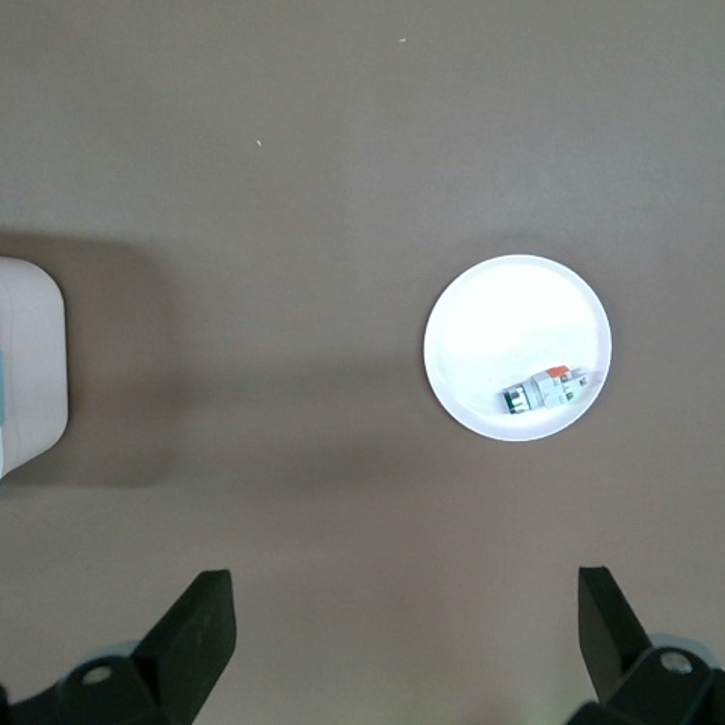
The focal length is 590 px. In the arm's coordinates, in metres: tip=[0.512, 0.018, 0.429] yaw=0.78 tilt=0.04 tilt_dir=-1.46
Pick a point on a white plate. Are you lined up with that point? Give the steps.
White plate: pixel (520, 316)
Going straight down, the gripper lands at: (439, 363)
Gap right in the image ≈ 0.082 m
Gap up in the image ≈ 0.046 m
Image right, in the arm's axes = (cos(yaw), sin(yaw)) = (cos(0.78), sin(0.78)) = (0.711, 0.703)
Image up, in the arm's axes = (-sin(yaw), cos(yaw)) = (-0.703, 0.711)
Move = gap right × image right + gap up × image up = 0.082 × (0.711, 0.703) + 0.046 × (-0.703, 0.711) = (0.026, 0.090) m
Goal = tip + move = (0.512, 0.018) + (0.026, 0.090) = (0.538, 0.108) m
Length of the move = √(0.026² + 0.090²) = 0.094 m
Lined up (within 0.02 m)? 0.094 ≥ 0.02, so no
